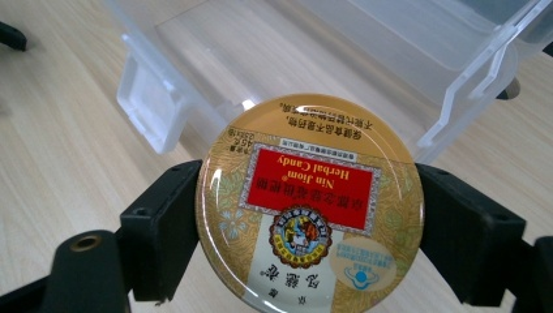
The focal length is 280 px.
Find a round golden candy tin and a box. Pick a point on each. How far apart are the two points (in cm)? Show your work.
Round golden candy tin: pixel (309, 213), depth ≈ 7.9 cm
Box: pixel (415, 58), depth ≈ 31.8 cm
Difference across the image ≈ 19.5 cm
Depth difference = 31.8 - 7.9 = 23.9 cm
Straight-line distance = √(difference across the image² + depth difference²) = √(19.5² + 23.9²) = 30.8 cm
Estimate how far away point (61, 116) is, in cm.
27.7
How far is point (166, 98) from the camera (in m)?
0.19
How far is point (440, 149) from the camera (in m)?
0.16
